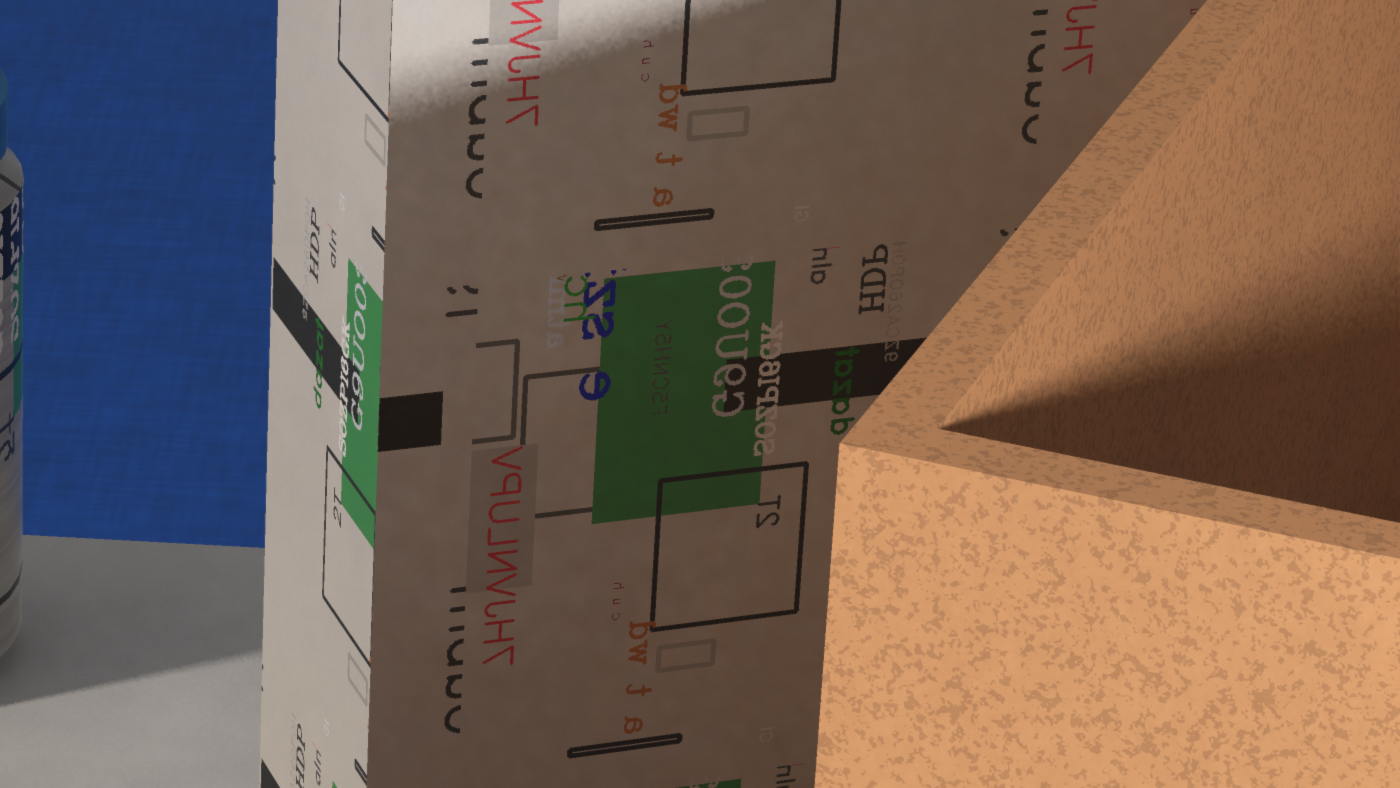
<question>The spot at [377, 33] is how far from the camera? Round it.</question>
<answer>Close to 86 centimetres.</answer>
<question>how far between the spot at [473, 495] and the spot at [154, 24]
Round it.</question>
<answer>Straight line: 233 centimetres.</answer>
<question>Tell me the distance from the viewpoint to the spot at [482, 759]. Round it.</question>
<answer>Depth: 92 centimetres.</answer>
